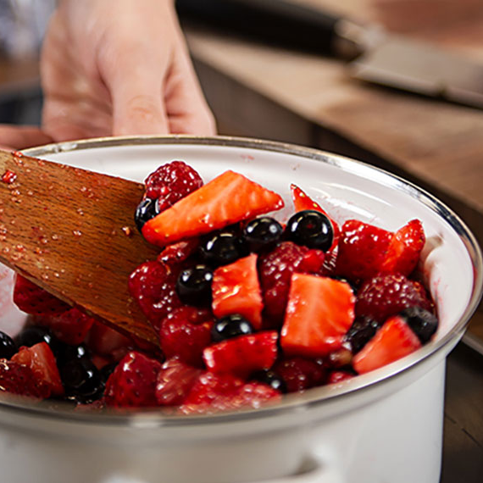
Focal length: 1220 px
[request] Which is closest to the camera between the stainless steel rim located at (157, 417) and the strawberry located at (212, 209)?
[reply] stainless steel rim
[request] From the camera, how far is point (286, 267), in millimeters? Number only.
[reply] 353
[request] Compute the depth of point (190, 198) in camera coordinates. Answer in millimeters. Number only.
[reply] 372
